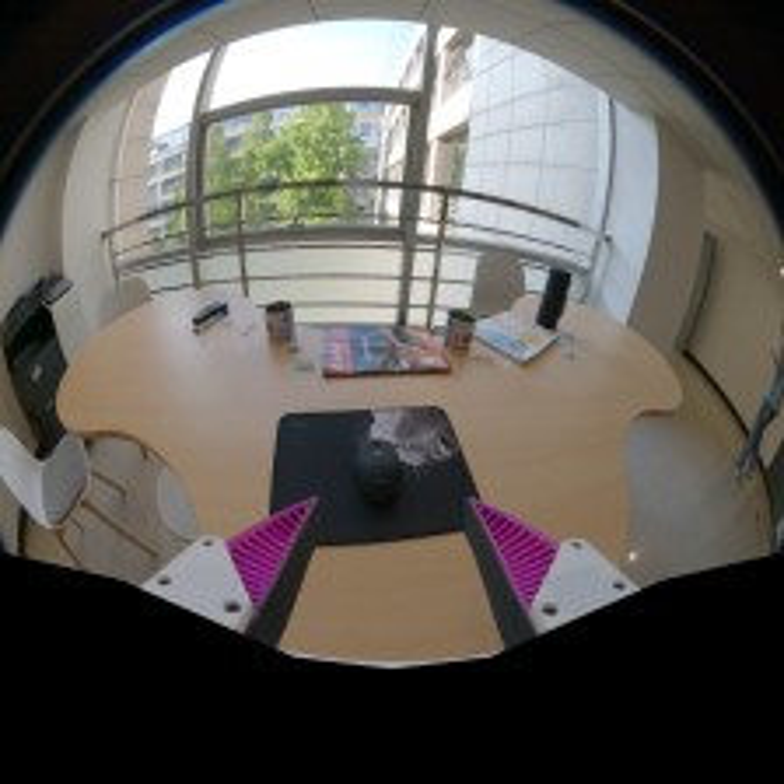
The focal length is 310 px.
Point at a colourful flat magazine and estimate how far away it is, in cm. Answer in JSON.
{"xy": [383, 348], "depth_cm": 71.3}
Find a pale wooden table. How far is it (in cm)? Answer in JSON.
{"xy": [211, 414], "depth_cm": 50.1}
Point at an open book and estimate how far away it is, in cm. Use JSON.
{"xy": [519, 341], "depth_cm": 79.5}
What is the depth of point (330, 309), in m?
2.084
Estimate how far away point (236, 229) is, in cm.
160.1
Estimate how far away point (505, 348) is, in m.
0.756
